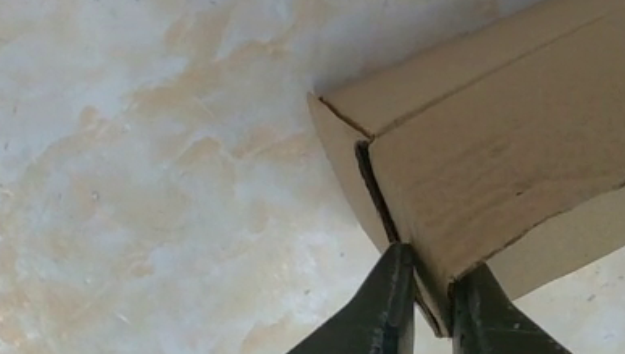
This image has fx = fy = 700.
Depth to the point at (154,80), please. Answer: It's about 23.7cm away.
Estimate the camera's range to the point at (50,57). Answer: 23.3cm or so.
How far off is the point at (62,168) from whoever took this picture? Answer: Depth: 24.0cm.
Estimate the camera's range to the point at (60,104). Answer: It's about 23.6cm away.
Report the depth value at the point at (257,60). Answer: Around 23.8cm.
